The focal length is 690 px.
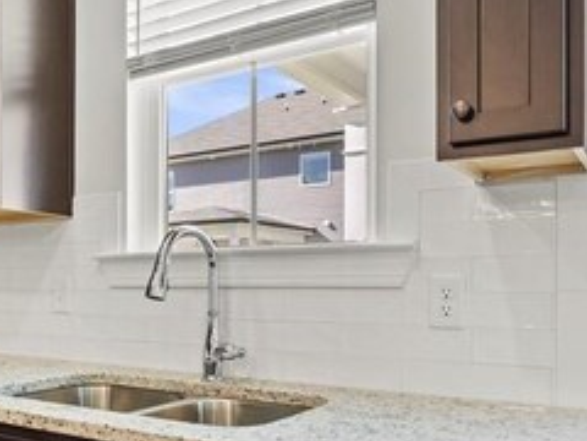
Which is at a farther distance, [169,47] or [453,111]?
[169,47]

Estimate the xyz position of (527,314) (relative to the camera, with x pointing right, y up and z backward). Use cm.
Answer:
(50, -22, -158)

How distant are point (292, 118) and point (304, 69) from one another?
0.13 meters

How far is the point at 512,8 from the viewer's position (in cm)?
138

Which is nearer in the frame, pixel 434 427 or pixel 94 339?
pixel 434 427

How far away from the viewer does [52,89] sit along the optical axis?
2.24m

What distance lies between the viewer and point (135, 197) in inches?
86.3

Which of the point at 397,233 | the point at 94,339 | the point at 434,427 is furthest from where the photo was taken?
the point at 94,339

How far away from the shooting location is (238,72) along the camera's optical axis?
2.11 meters

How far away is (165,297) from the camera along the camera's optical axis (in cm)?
195

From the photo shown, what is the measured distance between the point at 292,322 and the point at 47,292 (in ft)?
3.14

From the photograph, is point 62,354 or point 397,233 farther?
point 62,354

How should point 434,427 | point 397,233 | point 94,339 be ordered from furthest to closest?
point 94,339
point 397,233
point 434,427

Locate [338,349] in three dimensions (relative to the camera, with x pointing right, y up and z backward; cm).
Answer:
(11, -34, -177)

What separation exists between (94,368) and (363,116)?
110 cm

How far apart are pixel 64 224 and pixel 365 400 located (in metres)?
1.24

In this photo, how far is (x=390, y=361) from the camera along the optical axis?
5.58ft

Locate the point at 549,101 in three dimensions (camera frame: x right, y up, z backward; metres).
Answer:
(0.44, 0.20, -1.34)

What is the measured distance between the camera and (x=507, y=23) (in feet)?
4.53

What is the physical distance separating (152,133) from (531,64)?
48.7 inches

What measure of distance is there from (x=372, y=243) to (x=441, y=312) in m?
0.23

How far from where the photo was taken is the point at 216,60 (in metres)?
2.09

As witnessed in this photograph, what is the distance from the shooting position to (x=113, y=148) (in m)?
2.21
